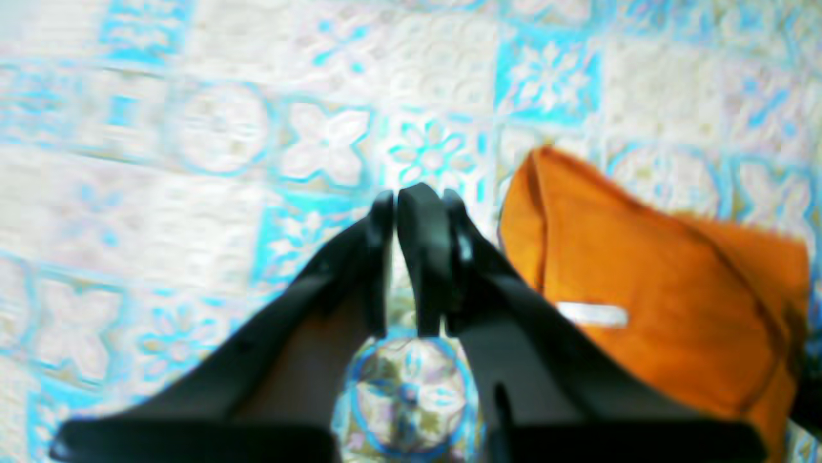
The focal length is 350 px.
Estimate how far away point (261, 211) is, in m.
0.264
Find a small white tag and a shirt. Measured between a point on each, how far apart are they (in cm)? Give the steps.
Small white tag: at (592, 314), depth ≈ 24.4 cm
Shirt: at (642, 271), depth ≈ 24.8 cm
Difference in the image plane ≈ 4.8 cm
Depth difference = 24.8 - 24.4 = 0.4 cm
Straight-line distance = sqrt(difference in the image plane^2 + depth difference^2) = sqrt(4.8^2 + 0.4^2) = 4.8 cm
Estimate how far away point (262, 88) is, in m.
0.279
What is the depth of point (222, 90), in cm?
28.0
